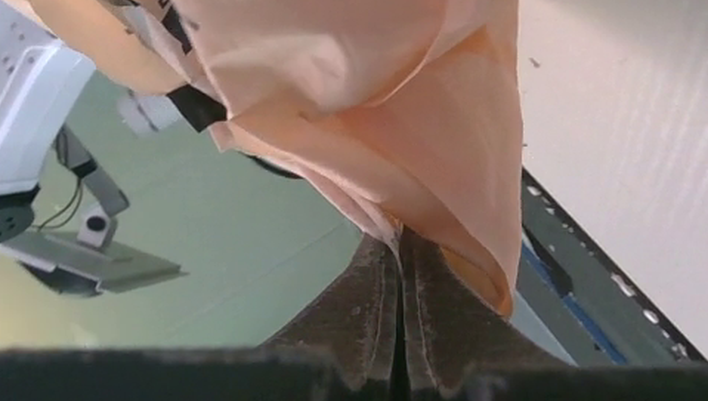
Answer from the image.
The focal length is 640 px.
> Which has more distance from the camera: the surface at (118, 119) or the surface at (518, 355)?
the surface at (118, 119)
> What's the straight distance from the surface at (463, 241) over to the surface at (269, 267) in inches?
63.5 inches
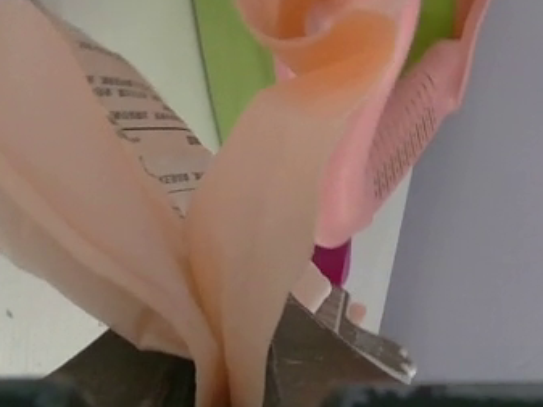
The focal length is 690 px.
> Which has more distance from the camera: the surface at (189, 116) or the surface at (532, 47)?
the surface at (532, 47)
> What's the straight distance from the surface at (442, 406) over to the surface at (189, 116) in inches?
17.5 inches
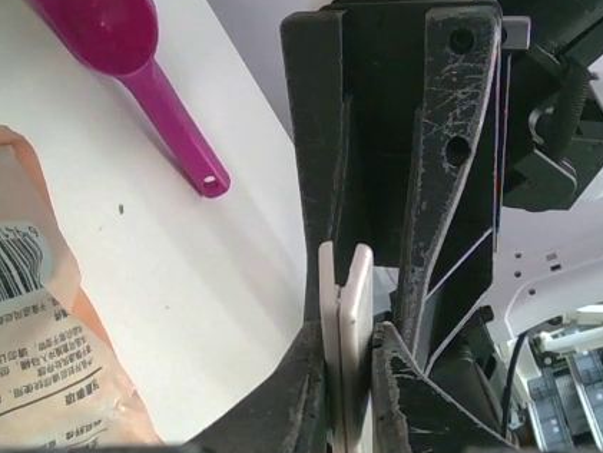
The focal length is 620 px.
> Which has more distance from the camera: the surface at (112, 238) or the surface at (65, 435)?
the surface at (112, 238)
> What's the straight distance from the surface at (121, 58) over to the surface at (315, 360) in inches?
13.0 inches
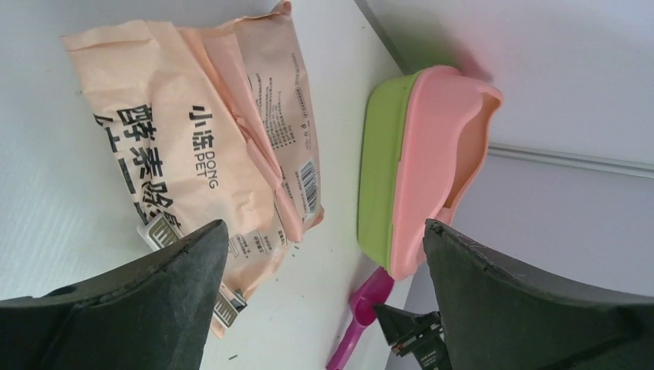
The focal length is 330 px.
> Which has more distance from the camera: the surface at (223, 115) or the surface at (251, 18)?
the surface at (251, 18)
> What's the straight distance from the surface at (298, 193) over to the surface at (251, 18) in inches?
6.5 inches
